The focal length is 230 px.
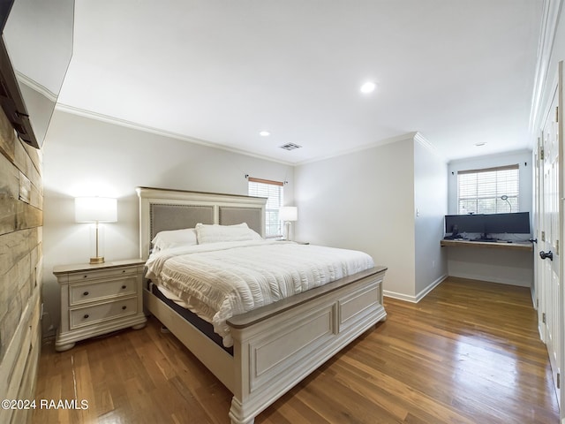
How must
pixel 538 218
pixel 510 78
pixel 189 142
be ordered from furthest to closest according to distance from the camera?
pixel 189 142
pixel 538 218
pixel 510 78

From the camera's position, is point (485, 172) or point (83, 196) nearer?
point (83, 196)

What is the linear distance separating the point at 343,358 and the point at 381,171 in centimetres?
279

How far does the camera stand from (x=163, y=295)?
243cm

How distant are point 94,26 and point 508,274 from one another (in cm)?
650

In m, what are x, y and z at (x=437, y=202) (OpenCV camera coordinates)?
(2.91, -0.17, 4.41)

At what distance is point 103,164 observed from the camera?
2.82m

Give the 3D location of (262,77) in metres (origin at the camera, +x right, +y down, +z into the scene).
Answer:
(-0.18, -1.19, 2.07)

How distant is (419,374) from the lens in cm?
184

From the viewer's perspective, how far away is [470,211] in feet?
15.8

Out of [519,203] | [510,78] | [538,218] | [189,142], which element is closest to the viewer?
[510,78]

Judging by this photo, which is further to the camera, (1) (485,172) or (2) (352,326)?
(1) (485,172)

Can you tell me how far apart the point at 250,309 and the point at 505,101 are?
10.8 feet

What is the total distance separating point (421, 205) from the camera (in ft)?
12.1

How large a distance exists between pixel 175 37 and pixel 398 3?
144cm

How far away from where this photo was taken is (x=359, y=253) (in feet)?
8.96

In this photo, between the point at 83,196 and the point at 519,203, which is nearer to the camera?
the point at 83,196

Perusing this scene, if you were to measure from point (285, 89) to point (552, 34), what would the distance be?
186cm

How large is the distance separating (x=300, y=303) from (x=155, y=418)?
1.14 m

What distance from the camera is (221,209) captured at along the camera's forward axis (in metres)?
3.79

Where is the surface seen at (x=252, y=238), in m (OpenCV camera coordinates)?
(-0.47, 0.41, 3.61)

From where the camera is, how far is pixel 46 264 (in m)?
2.45

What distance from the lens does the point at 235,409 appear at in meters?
1.40
